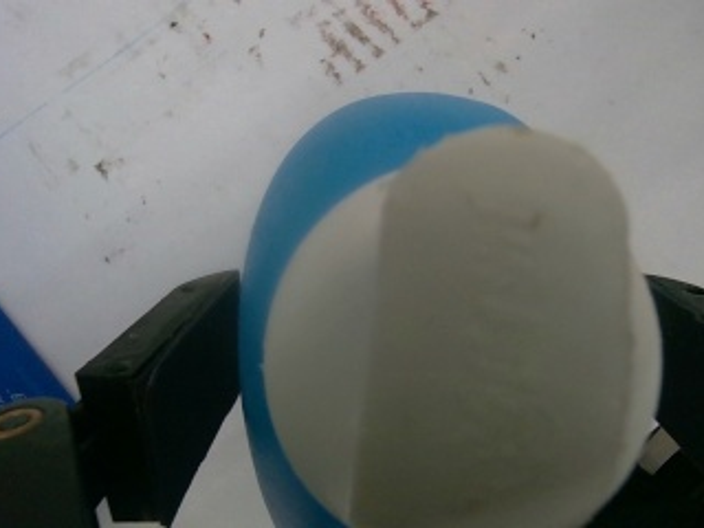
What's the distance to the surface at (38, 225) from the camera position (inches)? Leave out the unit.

9.2

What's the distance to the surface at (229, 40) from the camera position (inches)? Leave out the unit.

9.1

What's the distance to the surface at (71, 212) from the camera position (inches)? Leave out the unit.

9.1

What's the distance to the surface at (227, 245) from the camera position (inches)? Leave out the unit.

9.0

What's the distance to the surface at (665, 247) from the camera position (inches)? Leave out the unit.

8.8

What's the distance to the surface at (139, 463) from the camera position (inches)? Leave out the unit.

2.6

